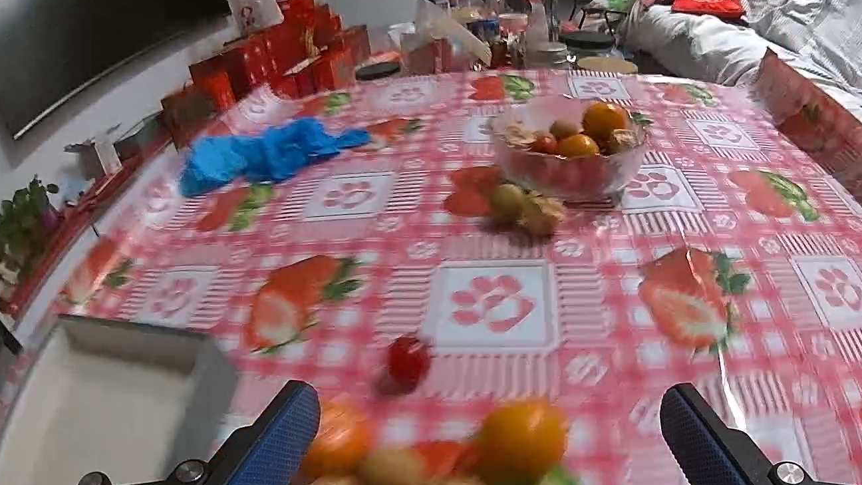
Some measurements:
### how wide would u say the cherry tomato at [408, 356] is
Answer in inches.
0.9 inches

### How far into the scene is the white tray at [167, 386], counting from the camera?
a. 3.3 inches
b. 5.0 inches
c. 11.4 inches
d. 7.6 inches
d

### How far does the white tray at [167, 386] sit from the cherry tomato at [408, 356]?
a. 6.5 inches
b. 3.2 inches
a

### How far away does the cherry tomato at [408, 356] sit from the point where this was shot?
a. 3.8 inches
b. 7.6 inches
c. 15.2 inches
b

